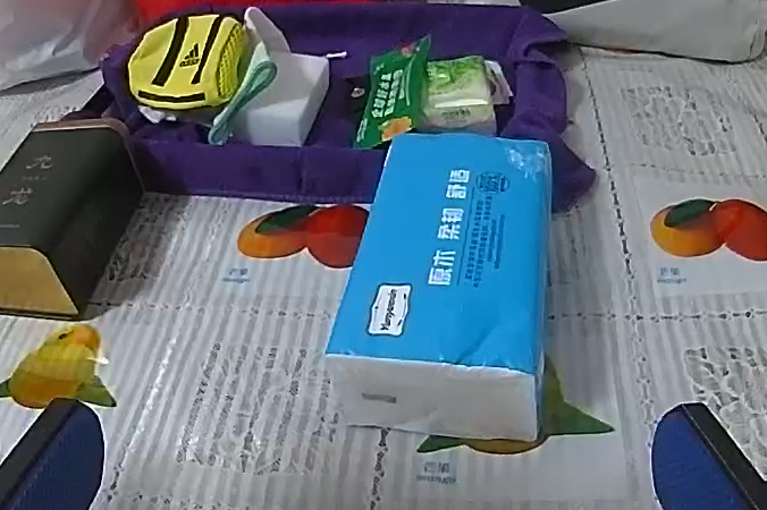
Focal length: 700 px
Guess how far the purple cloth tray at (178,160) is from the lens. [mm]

~445 mm.

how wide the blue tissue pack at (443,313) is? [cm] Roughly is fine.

~9 cm.

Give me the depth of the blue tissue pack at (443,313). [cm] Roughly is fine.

~29 cm.

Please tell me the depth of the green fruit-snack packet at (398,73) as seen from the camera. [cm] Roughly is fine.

~51 cm.

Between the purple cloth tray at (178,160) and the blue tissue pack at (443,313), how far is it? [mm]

~235 mm.

